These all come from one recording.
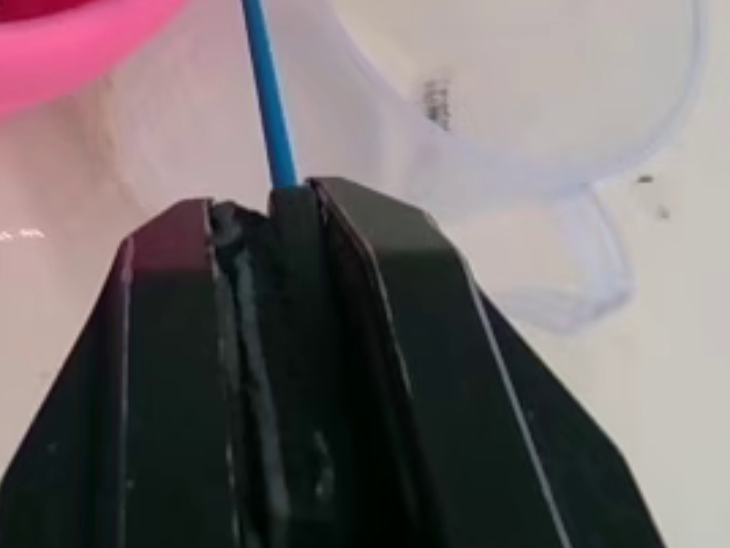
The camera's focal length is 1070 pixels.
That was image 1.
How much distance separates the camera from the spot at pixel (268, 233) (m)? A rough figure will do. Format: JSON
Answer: {"value_m": 0.08}
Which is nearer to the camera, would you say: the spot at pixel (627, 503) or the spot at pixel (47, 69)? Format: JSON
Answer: {"value": "spot at pixel (627, 503)"}
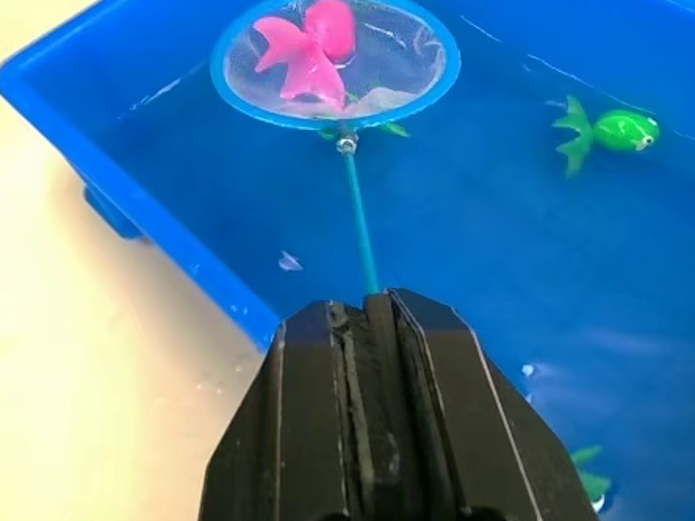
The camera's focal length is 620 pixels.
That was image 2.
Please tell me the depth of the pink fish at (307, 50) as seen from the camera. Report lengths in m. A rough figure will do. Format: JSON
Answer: {"value_m": 0.23}
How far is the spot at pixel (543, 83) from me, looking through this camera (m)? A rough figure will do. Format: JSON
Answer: {"value_m": 0.26}
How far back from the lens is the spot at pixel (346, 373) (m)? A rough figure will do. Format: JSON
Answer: {"value_m": 0.07}
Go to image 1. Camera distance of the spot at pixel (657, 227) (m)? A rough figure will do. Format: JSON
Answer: {"value_m": 0.33}
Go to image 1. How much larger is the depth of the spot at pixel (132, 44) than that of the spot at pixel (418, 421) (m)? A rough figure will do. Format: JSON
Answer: {"value_m": 0.11}
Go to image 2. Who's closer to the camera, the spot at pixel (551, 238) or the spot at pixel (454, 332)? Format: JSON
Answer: {"value": "spot at pixel (454, 332)"}
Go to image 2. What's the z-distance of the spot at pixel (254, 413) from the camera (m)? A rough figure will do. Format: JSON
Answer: {"value_m": 0.06}
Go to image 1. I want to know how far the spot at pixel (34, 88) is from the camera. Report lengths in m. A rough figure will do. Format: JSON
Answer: {"value_m": 0.17}
